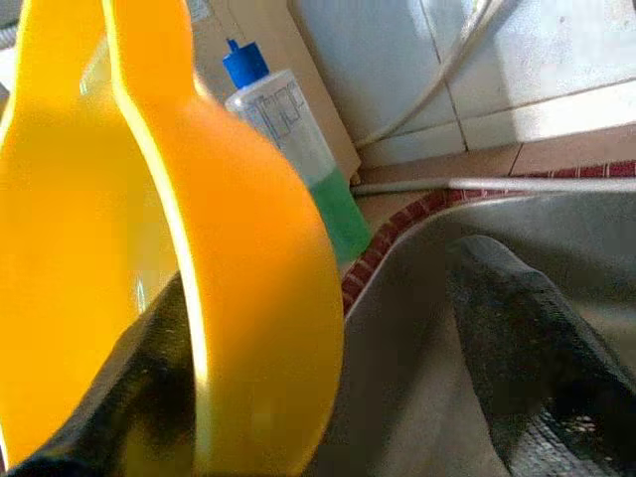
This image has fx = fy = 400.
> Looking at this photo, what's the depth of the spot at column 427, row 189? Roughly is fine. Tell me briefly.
Around 0.41 m.
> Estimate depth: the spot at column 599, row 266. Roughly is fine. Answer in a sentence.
It's roughly 0.33 m from the lens.
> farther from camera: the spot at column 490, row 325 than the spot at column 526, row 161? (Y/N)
N
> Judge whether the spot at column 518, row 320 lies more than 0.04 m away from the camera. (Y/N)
Y
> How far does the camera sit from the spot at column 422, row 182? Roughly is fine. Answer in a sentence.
It's roughly 0.40 m from the lens.
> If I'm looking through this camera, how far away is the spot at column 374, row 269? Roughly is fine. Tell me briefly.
Roughly 0.36 m from the viewpoint.
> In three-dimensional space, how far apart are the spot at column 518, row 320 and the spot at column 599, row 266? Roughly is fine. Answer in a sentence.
That's roughly 0.34 m.
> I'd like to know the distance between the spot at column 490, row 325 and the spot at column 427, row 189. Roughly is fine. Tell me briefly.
approx 0.35 m
